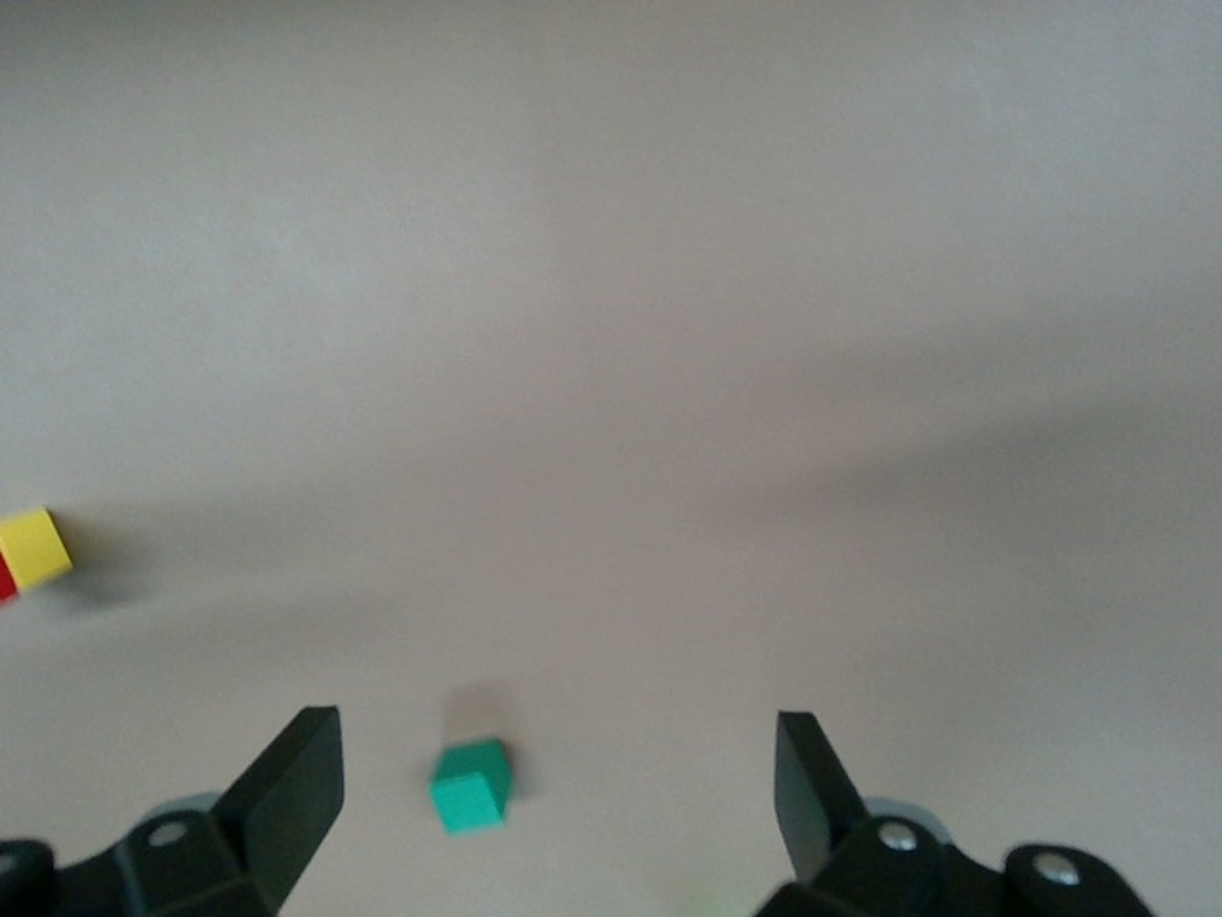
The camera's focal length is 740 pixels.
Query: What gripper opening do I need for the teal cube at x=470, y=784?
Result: 2.5 in
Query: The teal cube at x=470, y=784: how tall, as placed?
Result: 1.7 in
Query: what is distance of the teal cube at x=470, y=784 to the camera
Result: 22.8 in
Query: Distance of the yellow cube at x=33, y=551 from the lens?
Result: 21.7 in
